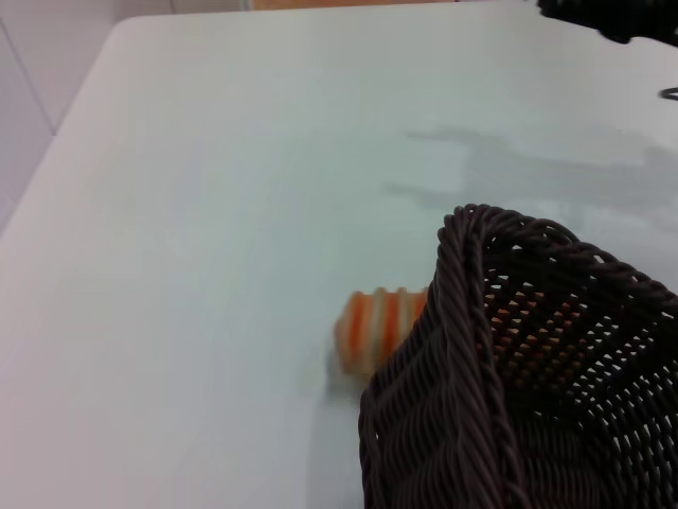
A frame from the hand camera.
depth of the surface at (74,410) (cm): 46.0
the surface at (386,185) camera depth (cm): 59.4
the surface at (567,445) distance from lens (cm): 41.2
measured depth of the surface at (102,88) (cm): 74.3
spatial distance the surface at (74,410) to the surface at (599,155) (cm): 49.2
sensor-to-surface at (306,280) distance (cm): 52.4
